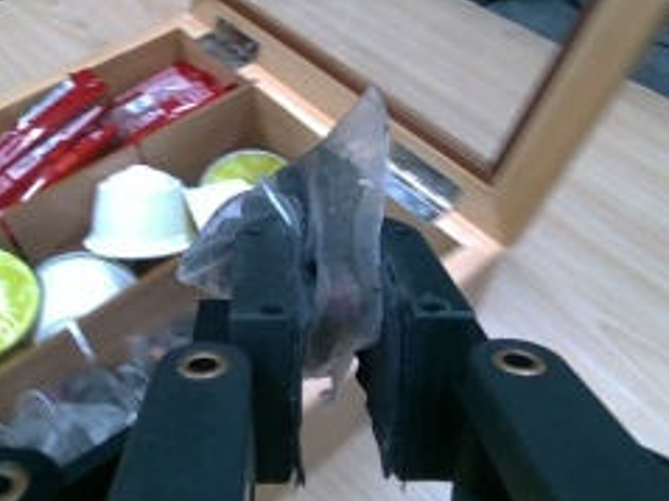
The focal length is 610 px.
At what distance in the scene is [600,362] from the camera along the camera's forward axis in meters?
0.303

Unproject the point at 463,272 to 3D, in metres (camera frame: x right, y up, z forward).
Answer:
(0.048, -0.008, 0.238)

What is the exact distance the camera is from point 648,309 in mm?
322

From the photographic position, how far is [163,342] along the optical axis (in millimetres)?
238

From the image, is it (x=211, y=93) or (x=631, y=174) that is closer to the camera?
(x=211, y=93)

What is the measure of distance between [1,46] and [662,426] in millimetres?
486

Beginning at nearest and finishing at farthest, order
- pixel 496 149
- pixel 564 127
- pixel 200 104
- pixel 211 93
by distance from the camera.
pixel 564 127 < pixel 496 149 < pixel 200 104 < pixel 211 93

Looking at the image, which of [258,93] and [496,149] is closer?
[496,149]

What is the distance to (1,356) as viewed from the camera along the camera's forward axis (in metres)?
0.224

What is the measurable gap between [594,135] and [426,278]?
352 mm

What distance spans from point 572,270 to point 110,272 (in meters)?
0.234

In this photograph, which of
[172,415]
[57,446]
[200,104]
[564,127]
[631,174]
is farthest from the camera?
[631,174]

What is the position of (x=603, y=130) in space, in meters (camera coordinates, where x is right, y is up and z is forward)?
(0.168, 0.077, 0.400)

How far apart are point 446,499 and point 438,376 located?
0.663 ft

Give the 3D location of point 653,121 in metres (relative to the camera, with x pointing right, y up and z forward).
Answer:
(0.202, 0.083, 0.406)

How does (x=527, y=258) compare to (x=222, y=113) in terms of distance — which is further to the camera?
(x=527, y=258)

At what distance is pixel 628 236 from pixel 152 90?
0.273m

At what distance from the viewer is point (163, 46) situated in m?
0.330

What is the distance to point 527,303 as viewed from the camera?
1.051 ft

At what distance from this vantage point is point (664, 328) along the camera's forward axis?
12.44 inches

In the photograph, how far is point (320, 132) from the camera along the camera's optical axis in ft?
0.923

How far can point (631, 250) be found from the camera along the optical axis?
0.344 metres
